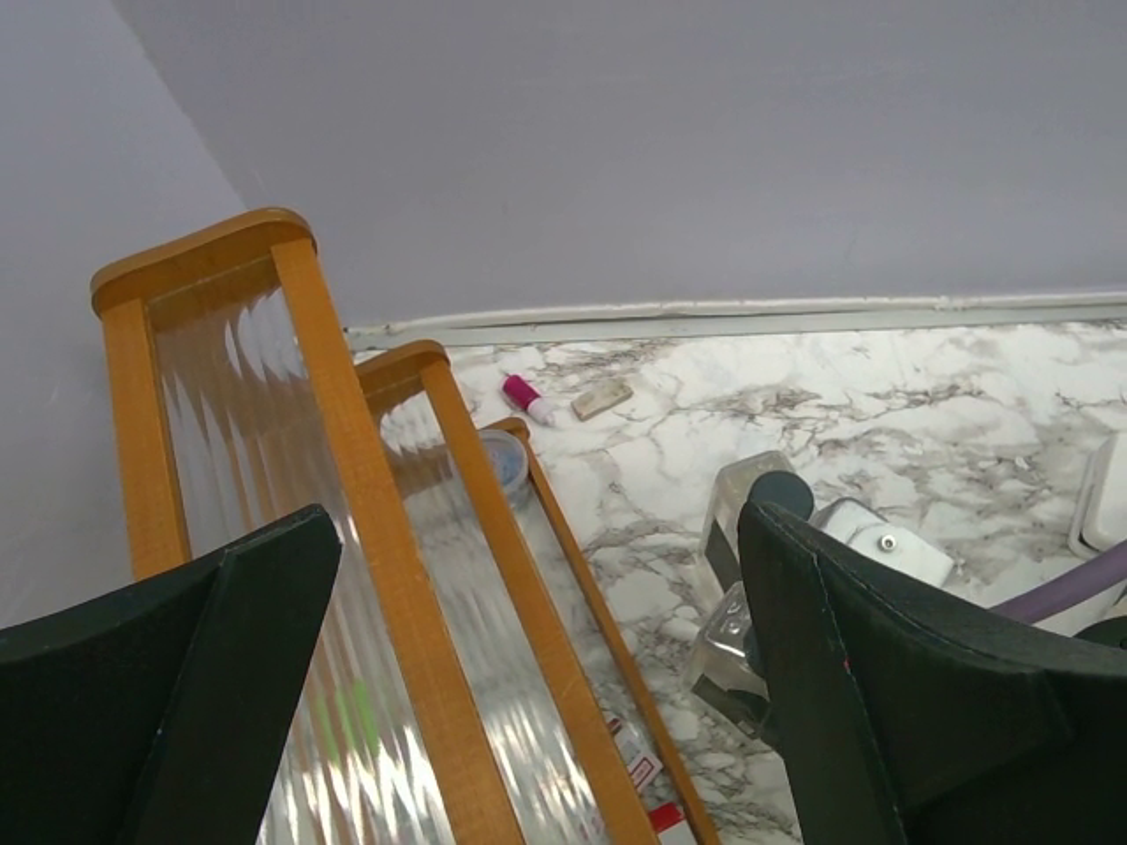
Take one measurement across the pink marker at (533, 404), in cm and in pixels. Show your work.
Actual span ≈ 6.0 cm
Opposite edges: (505, 379), (554, 423)
Span in the image = √((554 - 505)² + (423 - 379)²) = 66 px
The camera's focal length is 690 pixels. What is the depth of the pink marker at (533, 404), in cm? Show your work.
Distance from the camera = focal length × actual span / span in the image = 690 × 6.0 / 66 = 62.7 cm
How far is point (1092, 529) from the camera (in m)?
0.507
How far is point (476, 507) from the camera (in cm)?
41.4
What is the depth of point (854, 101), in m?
0.494
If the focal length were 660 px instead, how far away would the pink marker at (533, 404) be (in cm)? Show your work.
Distance from the camera = focal length × actual span / span in the image = 660 × 6.0 / 66 = 60.0 cm
